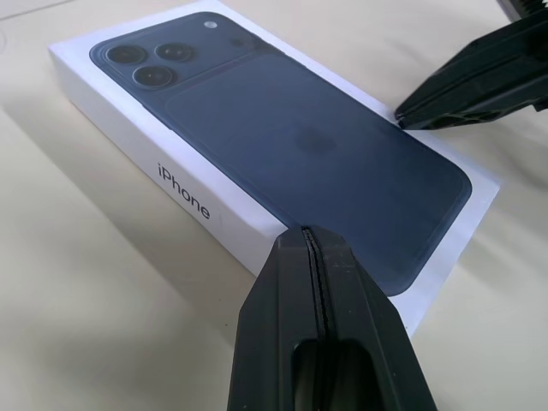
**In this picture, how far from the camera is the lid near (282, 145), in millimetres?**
Around 120 mm

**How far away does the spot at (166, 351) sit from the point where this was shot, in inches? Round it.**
Around 4 in

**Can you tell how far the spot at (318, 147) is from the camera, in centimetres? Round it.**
Around 12 cm

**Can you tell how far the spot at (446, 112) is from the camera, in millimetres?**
Around 137 mm

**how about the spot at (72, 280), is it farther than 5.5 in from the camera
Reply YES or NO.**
NO

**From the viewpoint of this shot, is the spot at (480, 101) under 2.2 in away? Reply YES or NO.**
NO

